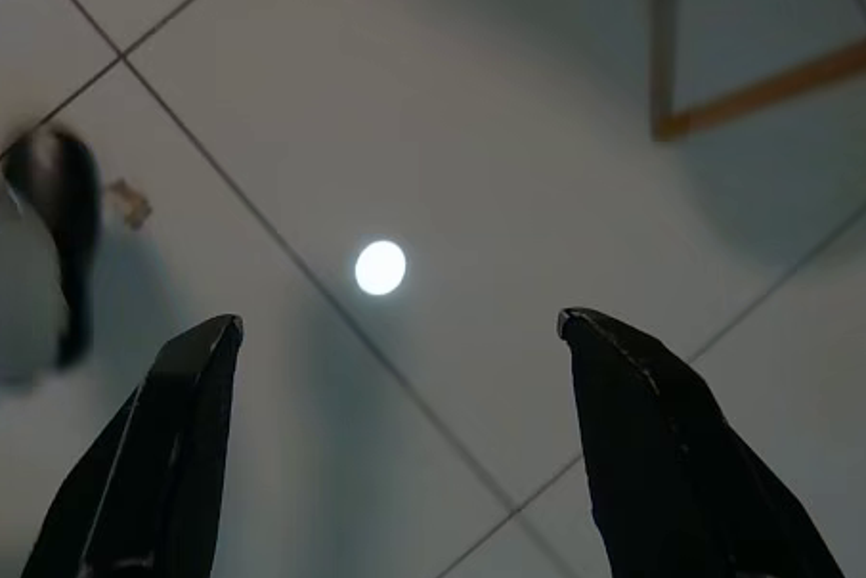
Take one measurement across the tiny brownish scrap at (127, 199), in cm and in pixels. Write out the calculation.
Real size ≈ 4.7 cm
Edges: (112, 180), (145, 223)
Apparent size = √((145 - 112)² + (223 - 180)²) = 54 px
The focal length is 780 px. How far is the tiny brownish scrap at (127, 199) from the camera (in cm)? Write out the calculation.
Distance = focal length × real size / apparent size = 780 × 4.7 / 54 = 67.9 cm
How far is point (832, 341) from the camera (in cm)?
90.0
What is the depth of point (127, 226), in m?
0.692
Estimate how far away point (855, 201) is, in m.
0.895
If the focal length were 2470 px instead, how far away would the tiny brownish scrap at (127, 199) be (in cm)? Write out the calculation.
Distance = focal length × real size / apparent size = 2470 × 4.7 / 54 = 215.0 cm
